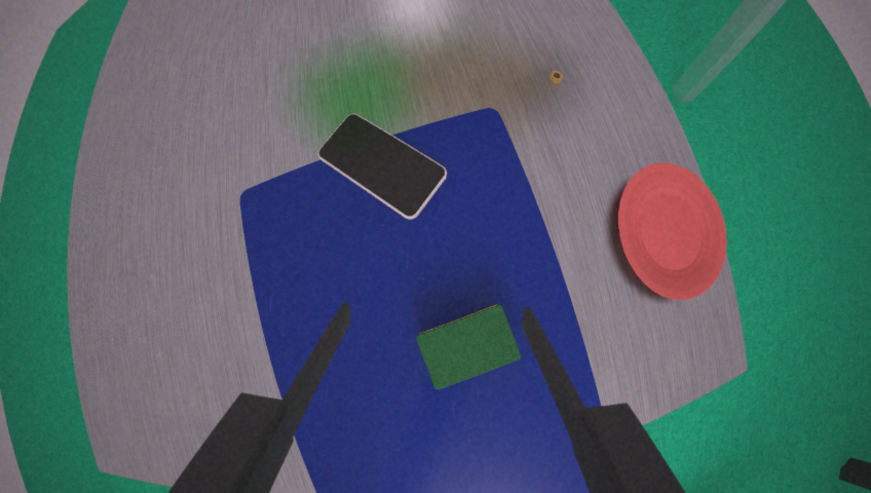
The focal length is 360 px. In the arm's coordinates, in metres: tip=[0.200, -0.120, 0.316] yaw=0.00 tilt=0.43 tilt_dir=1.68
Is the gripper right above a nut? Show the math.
Nut: at (558, 75)
Where the gripper would land: (447, 313)
Gap right in the image ≈ 0.153 m
Gap up in the image ≈ 0.325 m
Image right, in the arm's axes = (cos(yaw), sin(yaw)) = (cos(0.00), sin(0.00)) = (1.000, 0.000)
Image up, in the arm's axes = (-sin(yaw), cos(yaw)) = (0.000, 1.000)
Move = gap right × image right + gap up × image up = 0.153 × (1.000, 0.000) + 0.325 × (0.000, 1.000) = (0.153, 0.325) m
Goal = tip + move = (0.200, -0.120) + (0.153, 0.325) = (0.353, 0.205) m
Distance to move = √(0.153² + 0.325²) = 0.359 m
Lined up (within 0.02 m)? 0.359 ≥ 0.02, so no
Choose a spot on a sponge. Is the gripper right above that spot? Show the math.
Sponge: at (468, 346)
Where the gripper would land: (447, 313)
Gap right in the image ≈ 0.023 m
Gap up in the image ≈ -0.034 m
Image right, in the arm's axes = (cos(yaw), sin(yaw)) = (cos(0.00), sin(0.00)) = (1.000, 0.000)
Image up, in the arm's axes = (-sin(yaw), cos(yaw)) = (0.000, 1.000)
Move = gap right × image right + gap up × image up = 0.023 × (1.000, 0.000) + (-0.034) × (0.000, 1.000) = (0.023, -0.034) m
Goal = tip + move = (0.200, -0.120) + (0.023, -0.034) = (0.223, -0.154) m
Distance to move = √(0.023² + (-0.034)²) = 0.041 m
Lined up (within 0.02 m)? 0.041 ≥ 0.02, so no
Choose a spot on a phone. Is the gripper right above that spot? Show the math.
Phone: at (383, 165)
Where the gripper would land: (447, 313)
Gap right in the image ≈ -0.082 m
Gap up in the image ≈ 0.175 m
Image right, in the arm's axes = (cos(yaw), sin(yaw)) = (cos(0.00), sin(0.00)) = (1.000, 0.000)
Image up, in the arm's axes = (-sin(yaw), cos(yaw)) = (0.000, 1.000)
Move = gap right × image right + gap up × image up = -0.082 × (1.000, 0.000) + 0.175 × (0.000, 1.000) = (-0.082, 0.175) m
Goal = tip + move = (0.200, -0.120) + (-0.082, 0.175) = (0.118, 0.055) m
Distance to move = √((-0.082)² + 0.175²) = 0.193 m
Lined up (within 0.02 m)? 0.193 ≥ 0.02, so no
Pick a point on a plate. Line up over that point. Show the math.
Plate: at (672, 231)
Where the gripper would land: (447, 313)
Gap right in the image ≈ 0.295 m
Gap up in the image ≈ 0.100 m
Image right, in the arm's axes = (cos(yaw), sin(yaw)) = (cos(0.00), sin(0.00)) = (1.000, 0.000)
Image up, in the arm's axes = (-sin(yaw), cos(yaw)) = (0.000, 1.000)
Move = gap right × image right + gap up × image up = 0.295 × (1.000, 0.000) + 0.100 × (0.000, 1.000) = (0.295, 0.100) m
Goal = tip + move = (0.200, -0.120) + (0.295, 0.100) = (0.495, -0.020) m
Distance to move = √(0.295² + 0.100²) = 0.311 m
Already lined up (within 0.02 m)? 0.311 ≥ 0.02, so no
